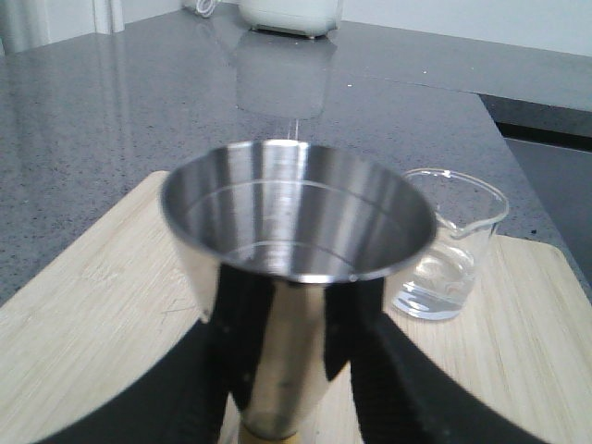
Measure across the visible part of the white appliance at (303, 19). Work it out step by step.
Actual size ≈ 19.9 cm
Endpoints: (244, 19), (340, 19)
Apparent size = 340 - 244 = 96 px
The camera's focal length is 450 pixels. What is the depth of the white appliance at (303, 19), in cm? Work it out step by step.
Depth = focal length × actual size / apparent size = 450 × 19.9 / 96 = 93.3 cm
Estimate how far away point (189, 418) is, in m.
0.069
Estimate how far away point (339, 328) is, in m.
0.070
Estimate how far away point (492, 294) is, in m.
0.250
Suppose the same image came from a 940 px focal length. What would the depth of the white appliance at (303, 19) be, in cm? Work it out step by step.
Depth = focal length × actual size / apparent size = 940 × 19.9 / 96 = 194.9 cm
